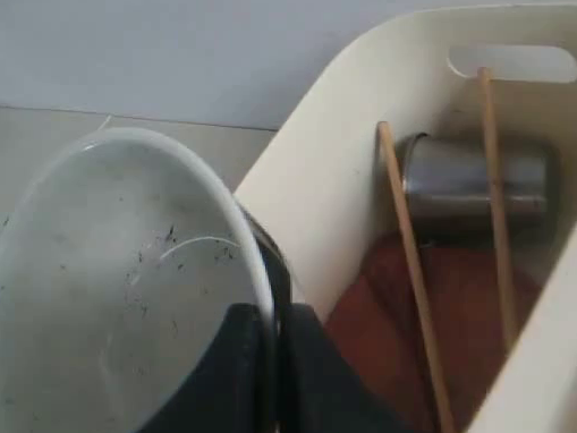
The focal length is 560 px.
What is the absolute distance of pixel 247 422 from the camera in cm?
7.7

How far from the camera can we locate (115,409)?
16.5 centimetres

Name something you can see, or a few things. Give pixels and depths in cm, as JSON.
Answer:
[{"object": "chopsticks", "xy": [415, 269], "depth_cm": 34.9}, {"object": "brown wooden plate", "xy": [405, 315], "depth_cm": 35.6}, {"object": "steel cup", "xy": [473, 188], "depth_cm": 34.8}, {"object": "cream bin", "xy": [359, 156], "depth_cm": 37.6}, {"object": "pale green-white bowl", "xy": [116, 293], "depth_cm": 17.3}]

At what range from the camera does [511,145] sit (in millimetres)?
353

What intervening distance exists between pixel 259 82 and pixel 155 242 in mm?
380

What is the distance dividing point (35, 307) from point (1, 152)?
2.978ft

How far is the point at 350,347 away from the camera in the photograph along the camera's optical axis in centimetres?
36.5

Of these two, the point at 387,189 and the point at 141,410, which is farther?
the point at 387,189

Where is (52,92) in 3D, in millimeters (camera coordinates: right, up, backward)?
(-369, 194, -858)

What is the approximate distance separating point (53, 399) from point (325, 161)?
0.23 metres

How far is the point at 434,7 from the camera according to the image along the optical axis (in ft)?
1.11

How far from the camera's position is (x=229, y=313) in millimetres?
111

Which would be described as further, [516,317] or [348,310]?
[348,310]

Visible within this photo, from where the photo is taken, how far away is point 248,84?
0.54 metres

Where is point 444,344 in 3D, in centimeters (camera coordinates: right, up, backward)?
(9.1, -7.4, -33.5)

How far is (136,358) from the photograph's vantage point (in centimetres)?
16.8

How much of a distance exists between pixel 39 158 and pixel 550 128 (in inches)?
29.56

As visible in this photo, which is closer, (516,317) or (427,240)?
(516,317)
